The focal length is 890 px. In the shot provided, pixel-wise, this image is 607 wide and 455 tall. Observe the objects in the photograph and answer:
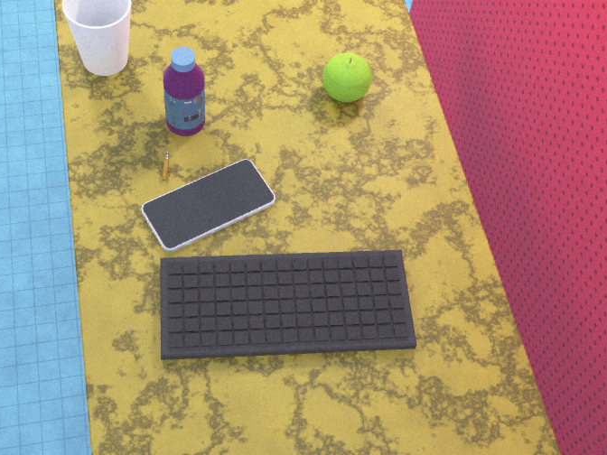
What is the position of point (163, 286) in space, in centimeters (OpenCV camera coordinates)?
(-16.8, 7.1, 106.8)

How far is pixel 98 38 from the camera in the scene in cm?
115.9

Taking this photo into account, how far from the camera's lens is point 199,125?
3.912ft

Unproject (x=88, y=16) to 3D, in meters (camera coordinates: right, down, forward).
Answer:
(-0.295, -0.290, 1.222)

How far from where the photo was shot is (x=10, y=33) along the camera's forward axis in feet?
6.99

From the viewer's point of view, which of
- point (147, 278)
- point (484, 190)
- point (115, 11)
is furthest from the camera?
point (484, 190)

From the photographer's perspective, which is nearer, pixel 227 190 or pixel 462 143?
pixel 227 190

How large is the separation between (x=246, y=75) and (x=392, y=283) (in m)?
0.38

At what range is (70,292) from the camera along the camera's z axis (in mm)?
1802

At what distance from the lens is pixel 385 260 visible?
111.0 cm

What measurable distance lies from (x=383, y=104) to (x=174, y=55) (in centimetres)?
31.6

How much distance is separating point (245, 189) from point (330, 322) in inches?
8.55

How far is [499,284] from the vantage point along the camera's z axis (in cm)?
112.6

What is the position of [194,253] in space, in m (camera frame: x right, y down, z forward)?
(-0.136, 0.032, 1.110)

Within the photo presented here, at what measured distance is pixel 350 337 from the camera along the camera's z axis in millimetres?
1053

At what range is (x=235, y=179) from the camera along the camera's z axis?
116.2 centimetres

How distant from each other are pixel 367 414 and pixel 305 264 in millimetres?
198

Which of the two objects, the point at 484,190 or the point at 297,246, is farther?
the point at 484,190

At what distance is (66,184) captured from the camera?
6.335 feet

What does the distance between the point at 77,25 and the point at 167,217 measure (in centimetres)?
27.4

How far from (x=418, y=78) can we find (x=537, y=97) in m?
0.38

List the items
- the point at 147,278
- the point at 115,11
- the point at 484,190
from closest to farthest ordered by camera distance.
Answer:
the point at 147,278 < the point at 115,11 < the point at 484,190
